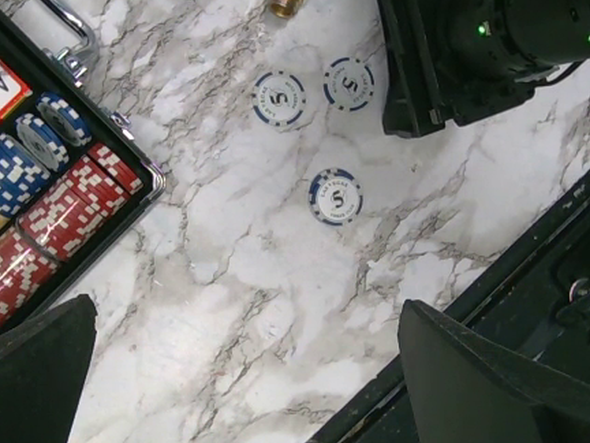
Figure out whether pixel (499, 110) or pixel (239, 73) is nearer the camera. The nearer one is pixel (499, 110).
Guess how far pixel (11, 200) is from the lens. [centimeters] It's 31.9 cm away.
Determine whether pixel (11, 25) or pixel (94, 358) is closer to the camera. That would be pixel (11, 25).
Estimate the true distance between pixel (94, 358) and pixel (11, 25). [centimeters] Best guess: 22.7 cm.
Guess how far pixel (271, 376) is from the lens. [centimeters] Depth: 41.0 cm.
